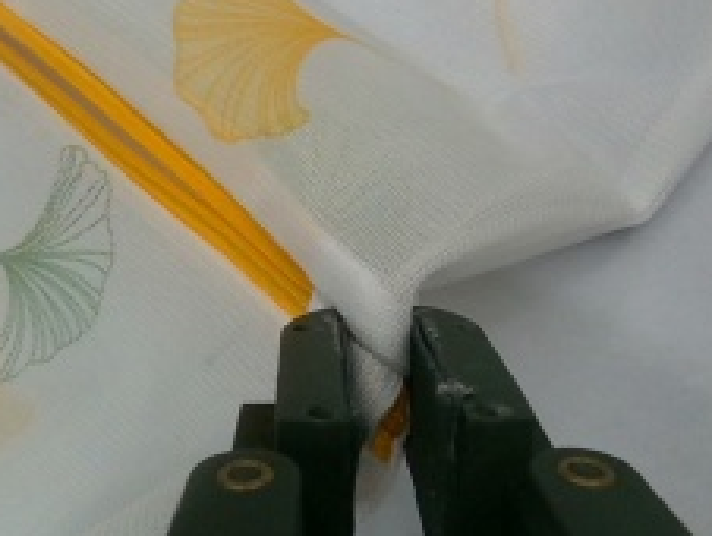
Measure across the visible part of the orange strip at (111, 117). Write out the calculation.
Real size ~ 1.2 cm
Endpoints: (92, 140), (124, 102)
Size in pixels = sqrt((124 - 92)**2 + (140 - 102)**2) = 50 px
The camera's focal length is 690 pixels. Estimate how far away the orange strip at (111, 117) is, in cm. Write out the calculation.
Distance = focal length * real size / size in pixels = 690 * 1.2 / 50 = 16.6 cm
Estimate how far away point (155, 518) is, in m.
0.13
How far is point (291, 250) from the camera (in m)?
0.13
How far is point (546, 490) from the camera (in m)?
0.07
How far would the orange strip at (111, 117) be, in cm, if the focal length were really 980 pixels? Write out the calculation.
Distance = focal length * real size / size in pixels = 980 * 1.2 / 50 = 23.5 cm
